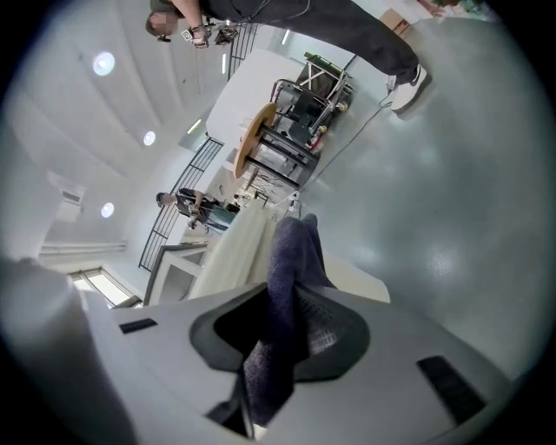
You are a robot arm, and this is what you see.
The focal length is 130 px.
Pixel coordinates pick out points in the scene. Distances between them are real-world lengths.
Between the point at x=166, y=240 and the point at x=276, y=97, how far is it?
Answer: A string stretched from the point at x=276, y=97 to the point at x=166, y=240 would measure 5.70 meters.
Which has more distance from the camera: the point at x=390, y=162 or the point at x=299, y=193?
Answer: Ranking the point at x=299, y=193 and the point at x=390, y=162 by depth, the farther comes out as the point at x=299, y=193.
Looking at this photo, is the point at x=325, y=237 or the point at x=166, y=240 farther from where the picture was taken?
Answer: Seen from the camera, of the point at x=325, y=237 and the point at x=166, y=240 the further one is the point at x=166, y=240.
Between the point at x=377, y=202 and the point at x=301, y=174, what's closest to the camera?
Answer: Of the point at x=377, y=202 and the point at x=301, y=174, the one in front from the camera's view is the point at x=377, y=202.
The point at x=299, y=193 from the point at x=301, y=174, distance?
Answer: A straight line from the point at x=299, y=193 to the point at x=301, y=174 would be 0.47 meters long.
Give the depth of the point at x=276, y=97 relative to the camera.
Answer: The point at x=276, y=97 lies at roughly 1.87 meters from the camera.
